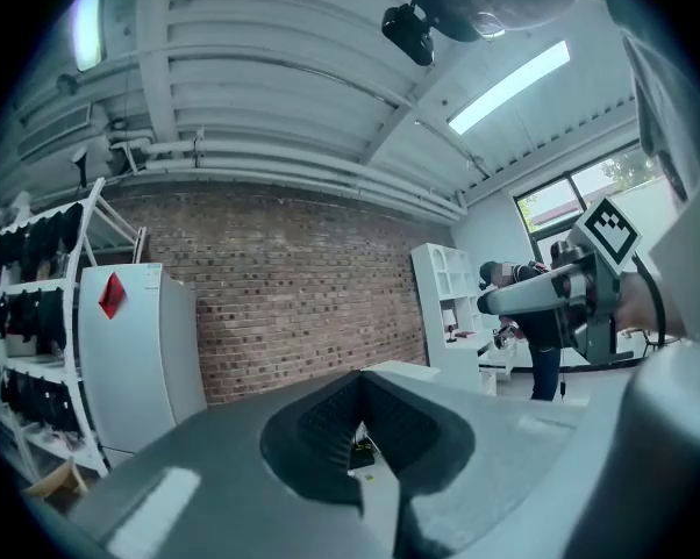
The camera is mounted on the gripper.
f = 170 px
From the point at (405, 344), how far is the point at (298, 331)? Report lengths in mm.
Around 1102 millimeters.
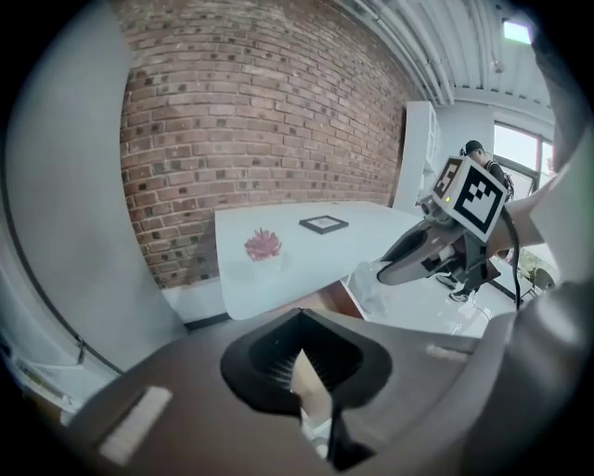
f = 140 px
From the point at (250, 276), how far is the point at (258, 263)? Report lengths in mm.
Around 52 millimeters.
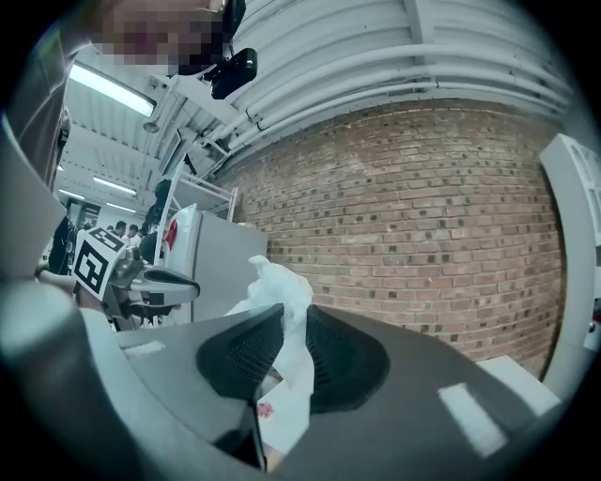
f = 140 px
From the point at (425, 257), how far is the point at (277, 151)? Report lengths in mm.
Around 1436 millimeters.
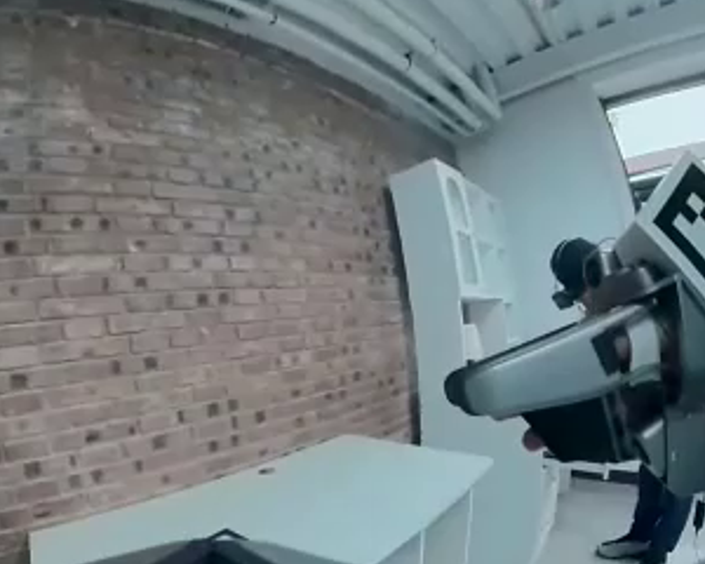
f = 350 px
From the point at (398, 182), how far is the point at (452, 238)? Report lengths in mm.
Around 393 millimeters.
